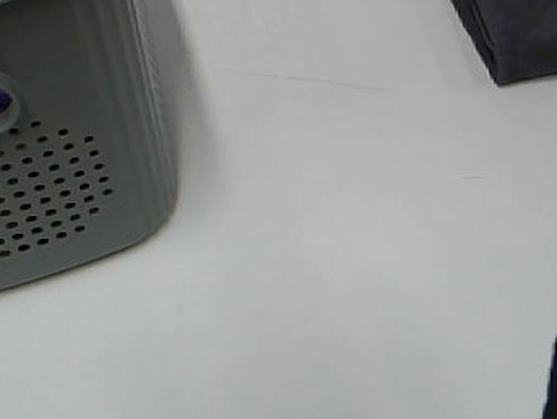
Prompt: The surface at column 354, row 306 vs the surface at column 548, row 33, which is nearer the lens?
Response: The surface at column 354, row 306.

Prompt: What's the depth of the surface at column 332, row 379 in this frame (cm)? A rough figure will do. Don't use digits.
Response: Thirty-nine centimetres.

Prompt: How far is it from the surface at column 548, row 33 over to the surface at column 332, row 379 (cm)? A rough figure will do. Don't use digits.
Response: Twenty-five centimetres.

